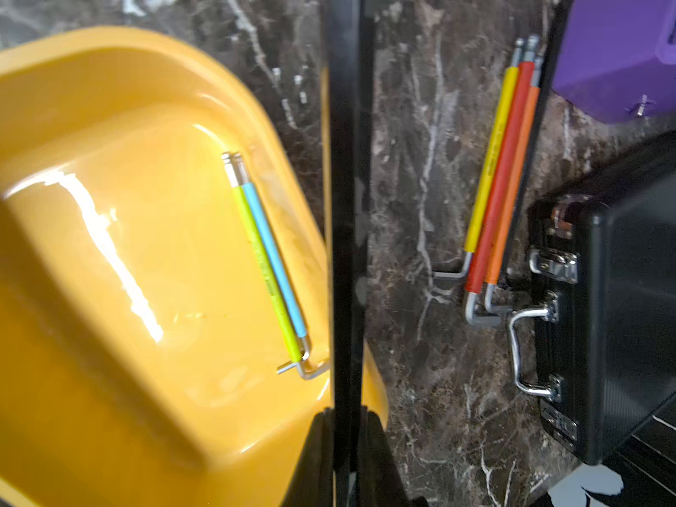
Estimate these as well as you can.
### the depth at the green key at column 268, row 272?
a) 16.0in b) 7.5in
b

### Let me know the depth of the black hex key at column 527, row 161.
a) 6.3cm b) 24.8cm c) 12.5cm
b

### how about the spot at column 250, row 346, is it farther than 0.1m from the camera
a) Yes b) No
a

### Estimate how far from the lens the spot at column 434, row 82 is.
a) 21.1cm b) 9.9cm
a

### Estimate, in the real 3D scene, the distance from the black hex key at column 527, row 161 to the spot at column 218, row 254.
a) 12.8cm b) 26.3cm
b

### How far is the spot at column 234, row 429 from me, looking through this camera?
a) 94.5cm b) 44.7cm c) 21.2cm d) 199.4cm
c

